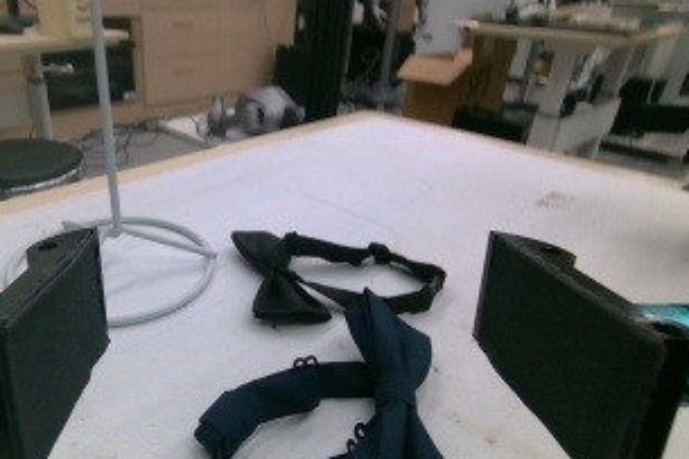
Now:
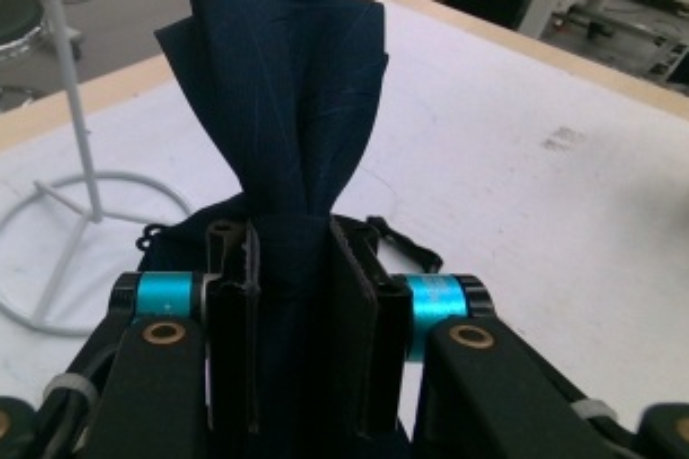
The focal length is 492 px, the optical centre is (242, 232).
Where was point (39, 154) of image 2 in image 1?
[69, 208]
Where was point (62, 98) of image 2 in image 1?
[93, 181]
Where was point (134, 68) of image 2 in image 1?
[156, 163]
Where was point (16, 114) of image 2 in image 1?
[53, 191]
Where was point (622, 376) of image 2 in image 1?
hidden
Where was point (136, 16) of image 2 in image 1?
hidden
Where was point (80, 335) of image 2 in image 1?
hidden
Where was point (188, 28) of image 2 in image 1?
moved
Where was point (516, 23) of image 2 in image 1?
hidden
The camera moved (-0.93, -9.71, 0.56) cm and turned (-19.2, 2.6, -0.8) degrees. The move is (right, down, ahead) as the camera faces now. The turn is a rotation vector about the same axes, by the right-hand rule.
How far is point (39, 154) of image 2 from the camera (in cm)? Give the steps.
In image 1: (69, 208)
Lens distortion: small
Without the rotation = (69, 208) rotated by (19.2, -2.6, 0.8) degrees = (30, 28)
Shift in y = 28 - 154 = -126 px
Pixels from centre = 28 - 232 = -204 px
Depth = (focal length * move down - pixels from centre * move ahead) / shift = (492 * (-9.71) - (-204) * 0.56) / (-126) = (-4777.32 - (-114.24)) / (-126) = -4663.08 / (-126) = 37.0 cm
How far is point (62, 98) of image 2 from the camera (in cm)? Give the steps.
In image 1: (93, 181)
Lens distortion: small
Without the rotation = (93, 181) rotated by (19.2, -2.6, 0.8) degrees = (54, -4)
Shift in y = -4 - 98 = -102 px
Pixels from centre = -4 - 232 = -236 px
Depth = (focal length * move down - pixels from centre * move ahead) / shift = (492 * (-9.71) - (-236) * 0.56) / (-102) = (-4777.32 - (-132.16)) / (-102) = -4645.16 / (-102) = 45.5 cm
